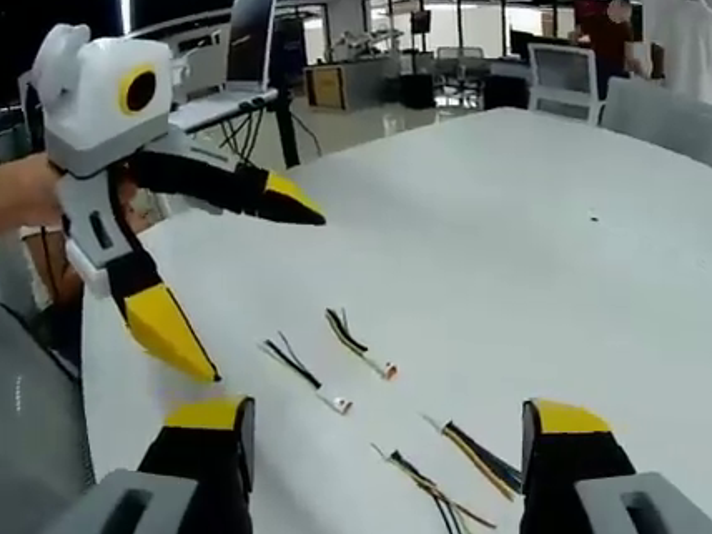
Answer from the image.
How far is the point at (257, 7) beyond the point at (618, 222) as seen from the camera in millimeters? No need to be exact. -> 155 millimetres.
Report the depth value at the point at (456, 34). [millimeters] No need to be exact. -> 4594 millimetres.
Find the distance between the point at (454, 192) and the camera. [millimeters] No need to be exact. -> 485 millimetres.
